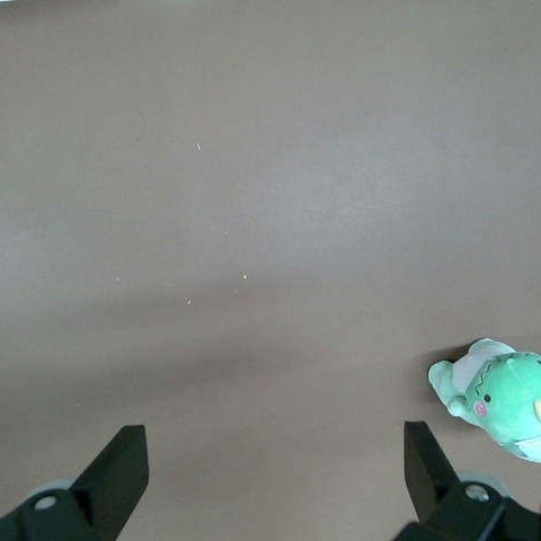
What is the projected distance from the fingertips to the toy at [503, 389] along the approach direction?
263 millimetres.
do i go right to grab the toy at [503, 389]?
Yes.
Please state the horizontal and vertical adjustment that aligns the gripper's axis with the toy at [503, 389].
Right by 214 millimetres, down by 90 millimetres.
